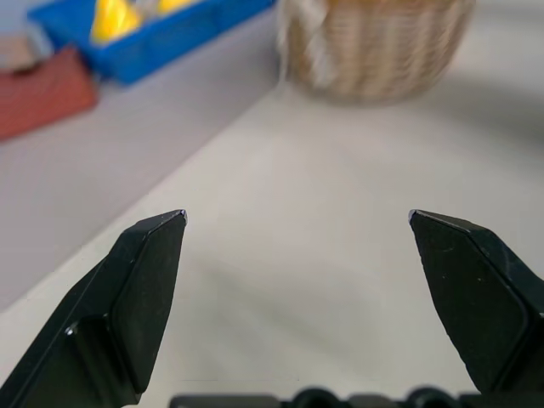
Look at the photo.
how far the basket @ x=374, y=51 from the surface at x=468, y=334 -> 11.1 inches.
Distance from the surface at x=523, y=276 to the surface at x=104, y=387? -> 3.3 inches.
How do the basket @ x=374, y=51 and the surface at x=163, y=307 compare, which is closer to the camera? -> The surface at x=163, y=307.
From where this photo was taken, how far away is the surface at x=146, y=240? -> 2.9 inches.
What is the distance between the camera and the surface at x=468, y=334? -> 2.9 inches.
